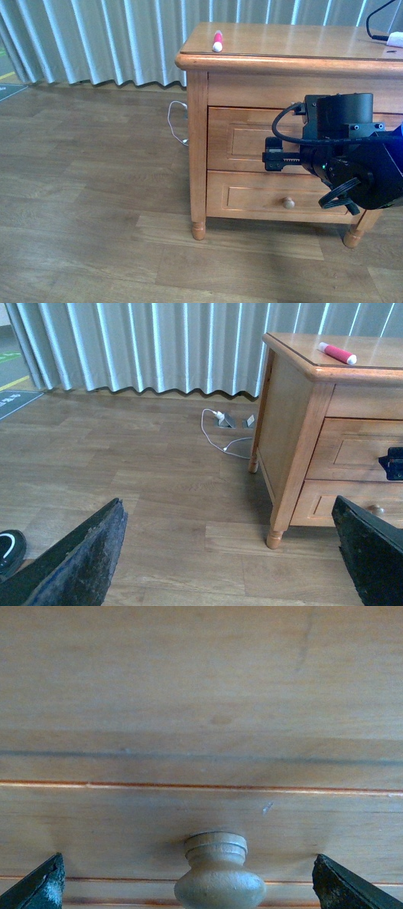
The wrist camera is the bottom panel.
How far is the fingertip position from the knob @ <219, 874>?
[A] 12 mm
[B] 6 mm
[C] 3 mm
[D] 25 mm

[D]

